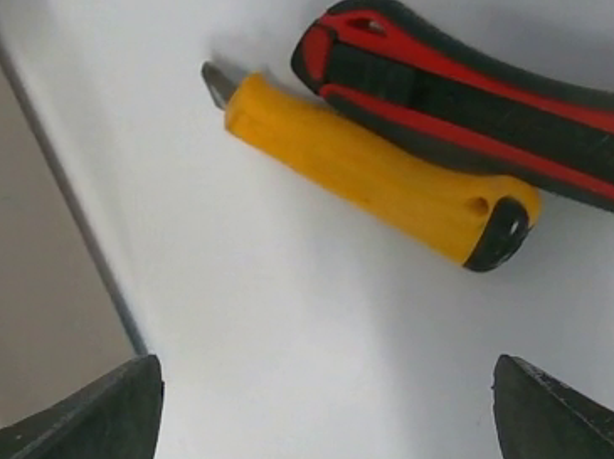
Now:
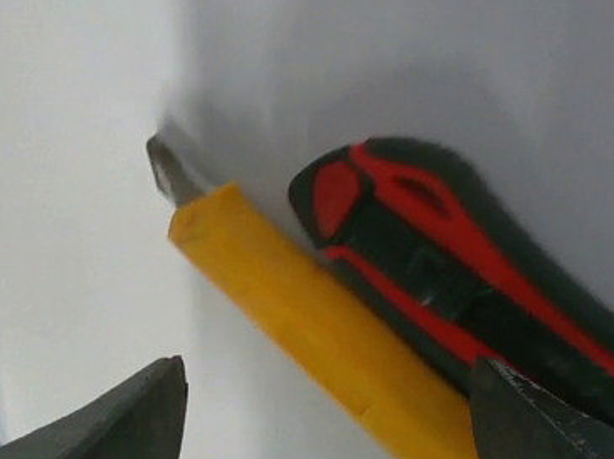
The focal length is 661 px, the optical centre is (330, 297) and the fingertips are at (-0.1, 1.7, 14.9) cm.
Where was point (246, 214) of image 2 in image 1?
[267, 87]
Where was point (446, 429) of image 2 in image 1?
[419, 186]
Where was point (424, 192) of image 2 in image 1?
[367, 24]
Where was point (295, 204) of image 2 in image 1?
[295, 69]
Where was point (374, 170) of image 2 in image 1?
[334, 23]
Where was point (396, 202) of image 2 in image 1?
[352, 38]
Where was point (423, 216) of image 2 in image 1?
[370, 40]
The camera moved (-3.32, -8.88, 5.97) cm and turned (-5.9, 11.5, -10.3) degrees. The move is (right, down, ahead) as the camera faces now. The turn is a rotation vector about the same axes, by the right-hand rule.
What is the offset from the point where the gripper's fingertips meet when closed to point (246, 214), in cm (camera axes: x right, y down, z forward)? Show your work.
In image 1: (267, 87)
Lens distortion: small
Corrected for the turn = (267, 87) rotated by (5.9, -11.5, 10.3) degrees = (173, -21)
Shift in y = -21 - 214 = -235 px
Pixels from centre = -21 - 297 = -318 px
Depth = (focal length × move down - pixels from centre × move ahead) / shift = (661 × (-8.88) - (-318) × 5.97) / (-235) = (-5869.68 - (-1898.46)) / (-235) = -3971.22 / (-235) = 16.9 cm
Right of the camera = (x - centre x) × depth / focal length = (246 - 330) × 16.9 / 661 = -2.1 cm
Down from the camera = (y - centre y) × depth / focal length = (214 - 297) × 16.9 / 661 = -2.1 cm
From the fingertips = (right, down, depth) - fingertips = (-2.1, -2.1, 16.9) - (-0.1, 1.7, 14.9) = (-2.0, -3.8, 2.0) cm
Would the fingertips close on that exact spot? no
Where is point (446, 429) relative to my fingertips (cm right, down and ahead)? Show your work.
In image 1: (419, 186)
Lens distortion: small
Corrected for the turn = (419, 186) rotated by (5.9, -11.5, 10.3) degrees = (312, 122)
Shift in y = 122 - 429 = -307 px
Pixels from centre = 122 - 297 = -175 px
Depth = (focal length × move down - pixels from centre × move ahead) / shift = (661 × (-8.88) - (-175) × 5.97) / (-307) = (-5869.68 - (-1044.75)) / (-307) = -4824.93 / (-307) = 15.7 cm
Right of the camera = (x - centre x) × depth / focal length = (446 - 330) × 15.7 / 661 = 2.8 cm
Down from the camera = (y - centre y) × depth / focal length = (429 - 297) × 15.7 / 661 = 3.1 cm
From the fingertips = (right, down, depth) - fingertips = (2.8, 3.1, 15.7) - (-0.1, 1.7, 14.9) = (2.9, 1.4, 0.8) cm
Would the fingertips close on that exact spot? maybe
